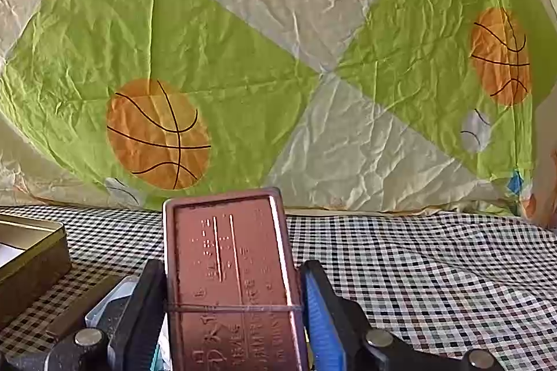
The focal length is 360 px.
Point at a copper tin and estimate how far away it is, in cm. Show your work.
Pixel: (234, 288)
Edges: (168, 307), (301, 293)
Size in the image = √((301 - 168)² + (307 - 293)²) = 134 px
True size ≈ 4.1 cm
Depth = focal length × true size / size in the image = 360 × 4.1 / 134 = 11.0 cm
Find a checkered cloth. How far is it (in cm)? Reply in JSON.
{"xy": [454, 283], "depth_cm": 30.9}
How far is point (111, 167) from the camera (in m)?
0.510
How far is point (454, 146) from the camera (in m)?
0.459
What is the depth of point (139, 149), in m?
0.495
